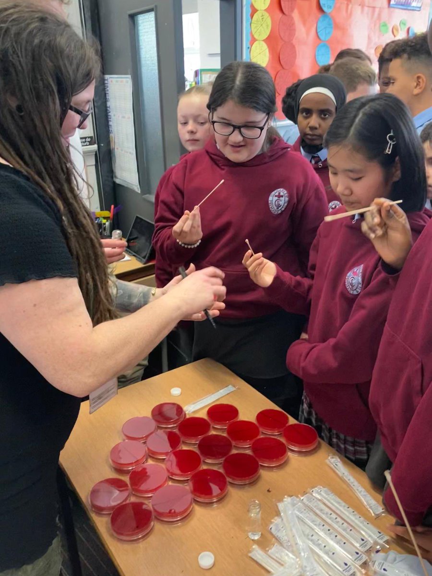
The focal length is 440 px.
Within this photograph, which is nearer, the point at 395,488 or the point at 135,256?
the point at 395,488

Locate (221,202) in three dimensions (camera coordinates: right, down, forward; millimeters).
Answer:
(16, -280, 1450)

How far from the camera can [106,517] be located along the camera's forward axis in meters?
0.95

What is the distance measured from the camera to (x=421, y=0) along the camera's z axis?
346 centimetres

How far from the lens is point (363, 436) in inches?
45.6

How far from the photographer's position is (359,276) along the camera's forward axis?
1098mm

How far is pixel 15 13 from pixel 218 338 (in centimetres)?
110

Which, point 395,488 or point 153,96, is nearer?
point 395,488

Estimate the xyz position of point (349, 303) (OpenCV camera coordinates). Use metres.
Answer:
(0.34, 0.04, 1.13)

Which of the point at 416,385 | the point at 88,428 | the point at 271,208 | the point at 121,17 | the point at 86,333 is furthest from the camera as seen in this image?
the point at 121,17

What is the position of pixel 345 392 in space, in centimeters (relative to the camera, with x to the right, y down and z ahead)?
(34, 27, 116)

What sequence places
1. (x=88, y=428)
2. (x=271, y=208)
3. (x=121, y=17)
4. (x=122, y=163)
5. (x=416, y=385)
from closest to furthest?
(x=416, y=385) → (x=88, y=428) → (x=271, y=208) → (x=121, y=17) → (x=122, y=163)

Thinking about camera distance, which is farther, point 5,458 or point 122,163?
point 122,163

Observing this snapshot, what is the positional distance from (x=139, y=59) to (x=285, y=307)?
1.57 metres

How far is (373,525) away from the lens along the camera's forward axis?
0.91 m

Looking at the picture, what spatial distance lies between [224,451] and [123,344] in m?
0.52

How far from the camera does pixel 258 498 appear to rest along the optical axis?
99 centimetres

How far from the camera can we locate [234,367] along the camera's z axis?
1560mm

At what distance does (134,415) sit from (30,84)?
89 cm

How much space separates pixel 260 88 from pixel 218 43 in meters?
2.47

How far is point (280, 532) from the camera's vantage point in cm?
90

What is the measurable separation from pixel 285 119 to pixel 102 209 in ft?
4.36

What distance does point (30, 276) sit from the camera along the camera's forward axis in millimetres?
608
